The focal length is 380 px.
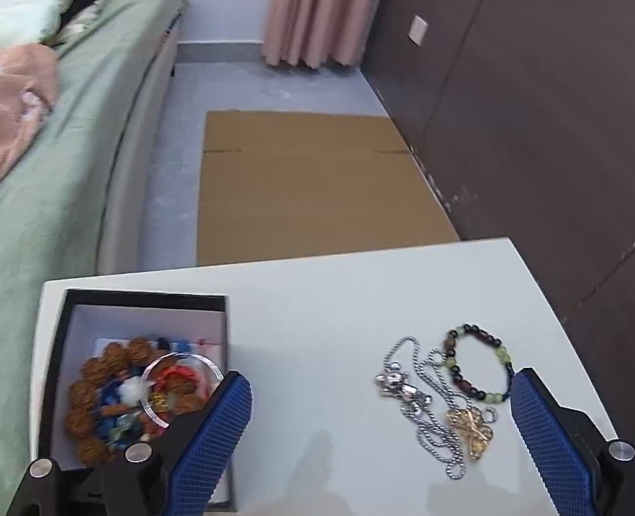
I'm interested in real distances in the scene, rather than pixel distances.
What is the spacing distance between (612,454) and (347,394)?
7.96 inches

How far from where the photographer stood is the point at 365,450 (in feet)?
0.733

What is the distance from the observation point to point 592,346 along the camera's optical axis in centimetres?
59.1

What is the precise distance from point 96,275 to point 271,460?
1.199 feet

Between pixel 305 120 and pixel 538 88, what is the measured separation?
0.812m

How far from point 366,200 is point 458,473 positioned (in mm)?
910

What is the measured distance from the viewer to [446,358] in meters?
0.272

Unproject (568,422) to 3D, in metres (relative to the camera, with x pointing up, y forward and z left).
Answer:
(-0.040, 0.071, -0.059)

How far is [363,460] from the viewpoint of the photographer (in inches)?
8.60

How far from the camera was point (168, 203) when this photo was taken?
95.1 centimetres

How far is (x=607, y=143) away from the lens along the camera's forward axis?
534mm

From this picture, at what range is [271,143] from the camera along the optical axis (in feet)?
3.861

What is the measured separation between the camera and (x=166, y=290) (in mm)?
277

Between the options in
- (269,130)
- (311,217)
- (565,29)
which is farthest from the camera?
(269,130)

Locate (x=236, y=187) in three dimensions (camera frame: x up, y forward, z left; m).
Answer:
(0.194, 1.025, 0.224)

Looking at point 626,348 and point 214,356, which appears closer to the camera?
point 214,356

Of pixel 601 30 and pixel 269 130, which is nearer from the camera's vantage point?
pixel 601 30

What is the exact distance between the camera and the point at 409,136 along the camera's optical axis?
1.272 meters

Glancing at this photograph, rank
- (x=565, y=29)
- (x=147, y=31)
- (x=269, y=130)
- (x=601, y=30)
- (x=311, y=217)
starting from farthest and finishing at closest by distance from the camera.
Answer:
(x=269, y=130) > (x=311, y=217) > (x=147, y=31) > (x=565, y=29) > (x=601, y=30)

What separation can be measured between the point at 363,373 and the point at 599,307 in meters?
0.595

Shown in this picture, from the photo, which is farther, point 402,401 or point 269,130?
point 269,130

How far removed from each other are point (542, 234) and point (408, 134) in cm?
69.9

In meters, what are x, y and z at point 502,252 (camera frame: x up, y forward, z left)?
(0.007, 0.355, -0.185)
